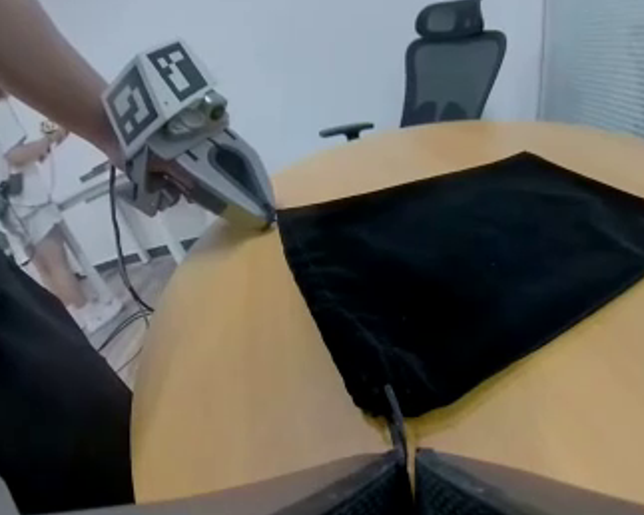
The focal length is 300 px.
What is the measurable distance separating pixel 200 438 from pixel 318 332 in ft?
0.274

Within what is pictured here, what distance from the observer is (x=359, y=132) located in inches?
49.29

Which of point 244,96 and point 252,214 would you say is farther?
point 244,96

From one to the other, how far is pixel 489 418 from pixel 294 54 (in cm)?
177.3

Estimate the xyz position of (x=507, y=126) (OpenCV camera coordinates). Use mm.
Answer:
(389, -308, 564)

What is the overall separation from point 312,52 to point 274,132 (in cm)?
46.6

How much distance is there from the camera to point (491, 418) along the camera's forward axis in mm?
99

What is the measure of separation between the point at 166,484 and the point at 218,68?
1.920 meters

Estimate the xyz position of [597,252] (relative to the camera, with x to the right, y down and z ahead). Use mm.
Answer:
(196, -10, 159)

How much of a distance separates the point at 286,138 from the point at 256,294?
5.407 feet

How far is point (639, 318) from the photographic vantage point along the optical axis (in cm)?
10.6

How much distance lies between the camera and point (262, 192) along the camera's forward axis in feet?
1.045

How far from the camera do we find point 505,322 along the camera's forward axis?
0.446 feet

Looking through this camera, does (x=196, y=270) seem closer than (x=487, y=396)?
No

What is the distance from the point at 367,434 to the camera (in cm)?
11.7

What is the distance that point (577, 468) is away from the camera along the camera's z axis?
6.7cm

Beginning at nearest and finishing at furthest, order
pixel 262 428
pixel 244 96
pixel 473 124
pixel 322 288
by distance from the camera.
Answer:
1. pixel 262 428
2. pixel 322 288
3. pixel 473 124
4. pixel 244 96

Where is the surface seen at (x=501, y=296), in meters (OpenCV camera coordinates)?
(0.104, 0.021, 0.153)

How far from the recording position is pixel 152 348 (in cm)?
20.4

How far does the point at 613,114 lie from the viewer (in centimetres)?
66.9

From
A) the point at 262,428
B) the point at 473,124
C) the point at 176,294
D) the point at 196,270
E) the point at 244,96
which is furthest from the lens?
the point at 244,96

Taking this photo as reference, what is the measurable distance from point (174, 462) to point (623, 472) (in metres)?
0.197

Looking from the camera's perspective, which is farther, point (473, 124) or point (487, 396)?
point (473, 124)
